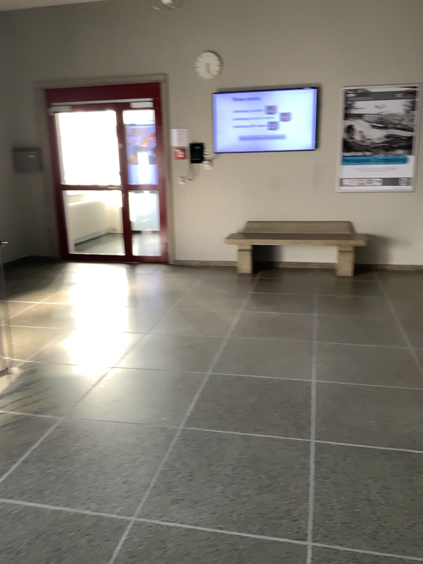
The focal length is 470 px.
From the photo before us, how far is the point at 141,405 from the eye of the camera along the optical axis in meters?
2.77

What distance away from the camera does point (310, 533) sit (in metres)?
1.79

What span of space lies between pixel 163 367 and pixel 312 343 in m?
1.18

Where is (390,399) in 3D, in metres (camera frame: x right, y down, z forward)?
(1.04, 0.69, 2.76)

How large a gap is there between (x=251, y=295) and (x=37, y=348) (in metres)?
2.21

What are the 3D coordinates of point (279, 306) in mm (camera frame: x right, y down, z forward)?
(650, 250, 4551)

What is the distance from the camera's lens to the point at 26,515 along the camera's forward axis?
1933 millimetres

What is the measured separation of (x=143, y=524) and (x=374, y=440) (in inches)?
47.3

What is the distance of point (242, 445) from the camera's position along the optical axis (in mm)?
2350

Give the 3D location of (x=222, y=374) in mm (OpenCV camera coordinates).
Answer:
(67, 626, 3135)

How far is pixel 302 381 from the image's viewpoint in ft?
9.88

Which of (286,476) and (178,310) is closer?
(286,476)

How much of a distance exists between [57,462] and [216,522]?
2.82 ft

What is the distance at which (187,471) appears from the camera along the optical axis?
216 cm

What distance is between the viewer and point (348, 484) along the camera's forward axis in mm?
2047

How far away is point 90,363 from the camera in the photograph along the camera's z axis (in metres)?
3.36

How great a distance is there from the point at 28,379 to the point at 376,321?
281 centimetres

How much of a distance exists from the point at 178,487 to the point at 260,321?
2.22 metres

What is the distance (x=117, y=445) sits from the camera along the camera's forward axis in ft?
7.82
